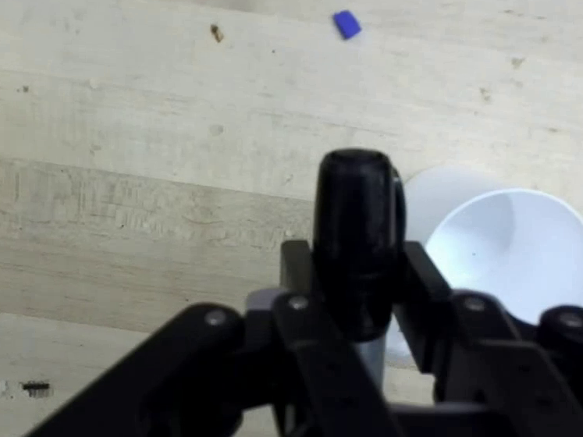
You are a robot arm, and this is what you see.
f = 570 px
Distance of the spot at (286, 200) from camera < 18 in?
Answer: Yes.
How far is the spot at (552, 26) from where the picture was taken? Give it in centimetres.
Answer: Its depth is about 29.8 cm.
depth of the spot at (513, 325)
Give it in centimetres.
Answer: Roughly 12.5 cm from the viewpoint.
